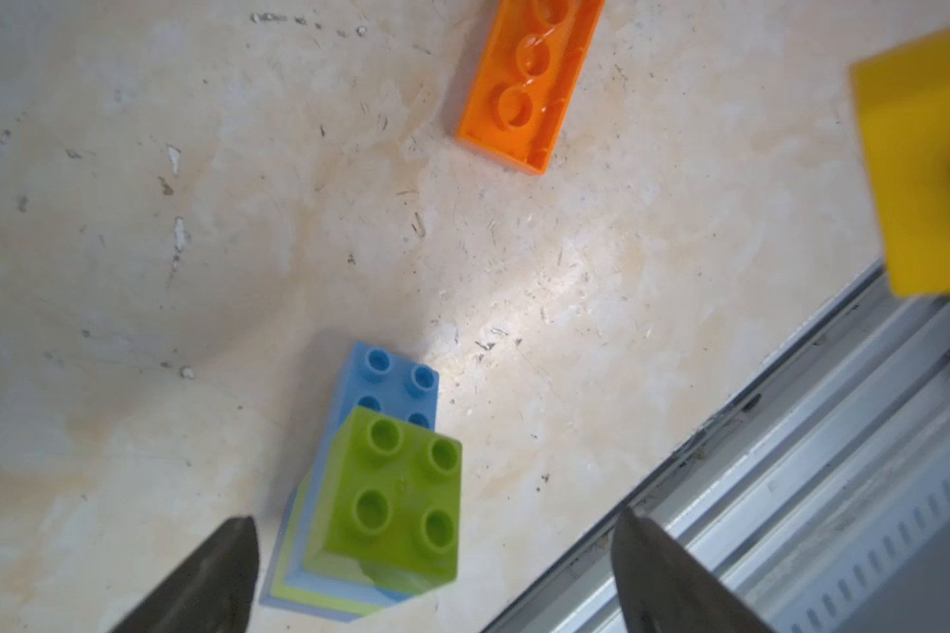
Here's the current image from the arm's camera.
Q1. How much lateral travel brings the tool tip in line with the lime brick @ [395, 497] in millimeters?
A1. For the lime brick @ [395, 497]: 7 mm to the left.

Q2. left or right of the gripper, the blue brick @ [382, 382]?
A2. That's left.

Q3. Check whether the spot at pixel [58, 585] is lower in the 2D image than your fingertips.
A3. Yes.

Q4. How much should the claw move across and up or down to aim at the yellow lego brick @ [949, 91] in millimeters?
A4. That's 60 mm to the right and 84 mm up.

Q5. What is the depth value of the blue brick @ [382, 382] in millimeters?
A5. About 134 mm from the camera.

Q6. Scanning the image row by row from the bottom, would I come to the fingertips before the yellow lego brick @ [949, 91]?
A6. Yes.

